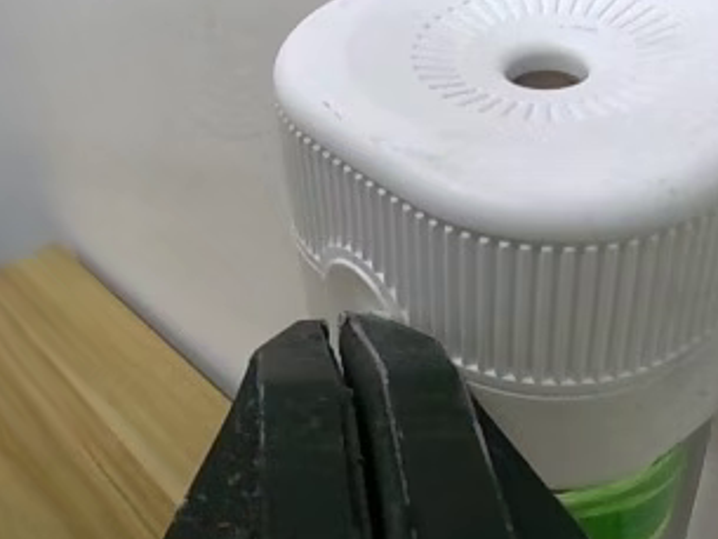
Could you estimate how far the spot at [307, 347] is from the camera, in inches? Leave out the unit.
3.4

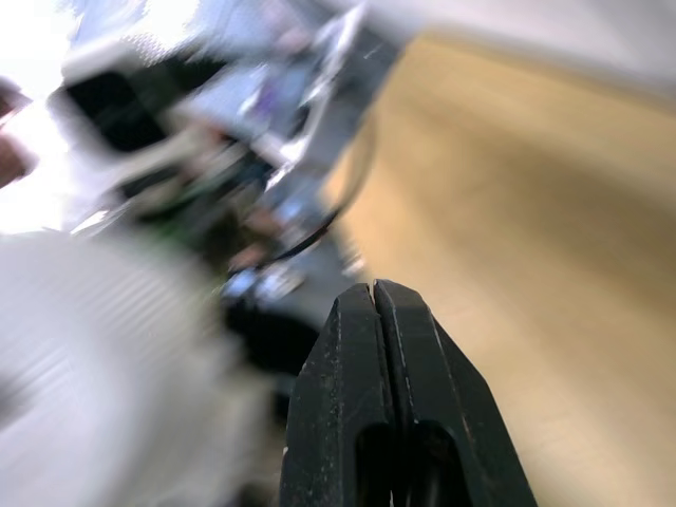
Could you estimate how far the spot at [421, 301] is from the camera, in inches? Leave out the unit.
3.2

